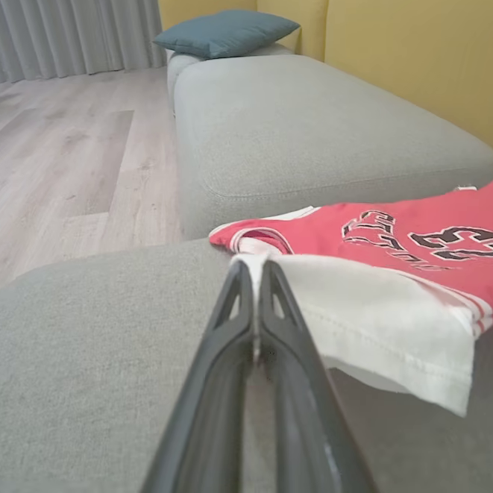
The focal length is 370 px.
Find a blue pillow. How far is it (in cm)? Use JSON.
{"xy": [229, 33], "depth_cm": 146.7}
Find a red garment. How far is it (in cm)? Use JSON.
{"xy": [468, 240], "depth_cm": 32.3}
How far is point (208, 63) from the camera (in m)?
1.306
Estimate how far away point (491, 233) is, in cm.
33.1
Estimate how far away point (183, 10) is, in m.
2.408
